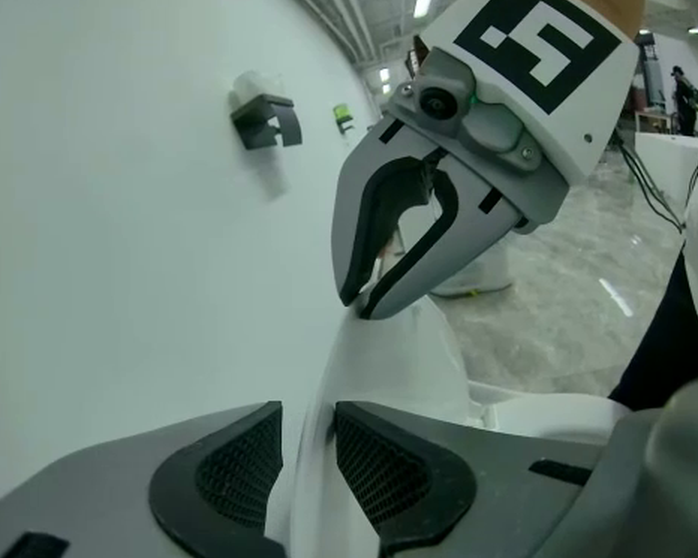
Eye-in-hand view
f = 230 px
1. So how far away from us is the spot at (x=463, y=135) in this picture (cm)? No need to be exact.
around 11 centimetres
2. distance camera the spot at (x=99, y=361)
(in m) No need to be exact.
around 0.16 metres
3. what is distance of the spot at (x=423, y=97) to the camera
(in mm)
around 107 millimetres
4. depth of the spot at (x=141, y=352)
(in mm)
around 214 millimetres
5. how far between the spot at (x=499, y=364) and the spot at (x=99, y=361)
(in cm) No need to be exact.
around 120 centimetres
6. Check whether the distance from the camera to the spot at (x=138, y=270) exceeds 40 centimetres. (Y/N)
N
